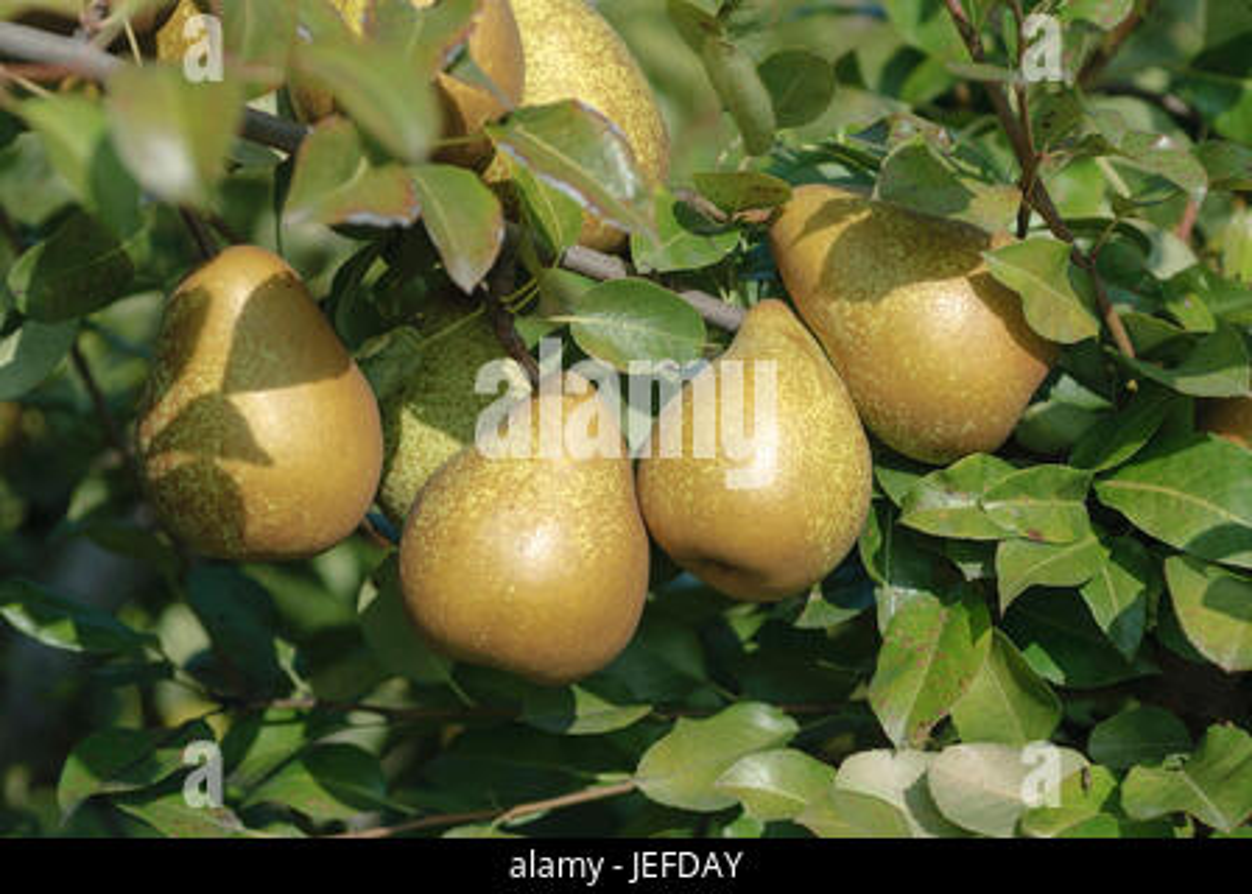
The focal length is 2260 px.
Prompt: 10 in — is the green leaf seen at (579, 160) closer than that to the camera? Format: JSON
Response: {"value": false}

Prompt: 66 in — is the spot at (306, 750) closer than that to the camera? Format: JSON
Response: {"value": true}

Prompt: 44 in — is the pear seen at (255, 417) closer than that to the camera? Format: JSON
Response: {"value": true}

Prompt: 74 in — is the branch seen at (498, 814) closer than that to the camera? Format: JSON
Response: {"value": true}

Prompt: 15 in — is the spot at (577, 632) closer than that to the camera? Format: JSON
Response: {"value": false}

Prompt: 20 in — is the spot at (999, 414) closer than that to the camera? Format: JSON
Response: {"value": false}

